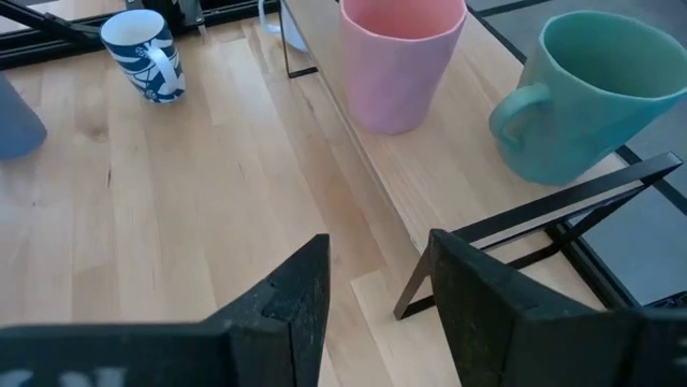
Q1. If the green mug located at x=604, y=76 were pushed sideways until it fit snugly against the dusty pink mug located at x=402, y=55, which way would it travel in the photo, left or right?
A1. Left

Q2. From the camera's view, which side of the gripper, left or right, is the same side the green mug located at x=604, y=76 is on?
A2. Right

